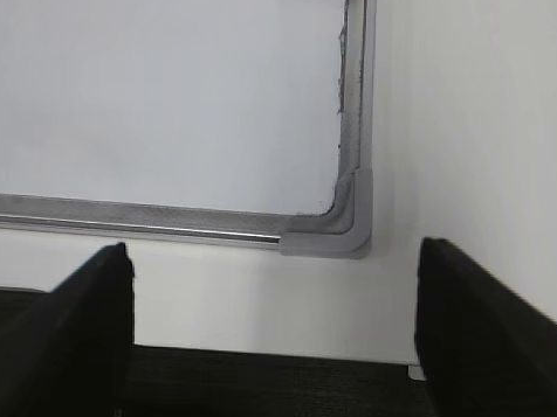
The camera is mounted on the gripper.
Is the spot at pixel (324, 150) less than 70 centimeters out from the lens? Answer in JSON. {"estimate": true}
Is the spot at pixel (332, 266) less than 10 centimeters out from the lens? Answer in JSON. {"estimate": false}
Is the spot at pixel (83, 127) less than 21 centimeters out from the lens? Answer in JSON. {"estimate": false}
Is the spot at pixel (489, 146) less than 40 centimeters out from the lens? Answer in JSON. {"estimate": true}
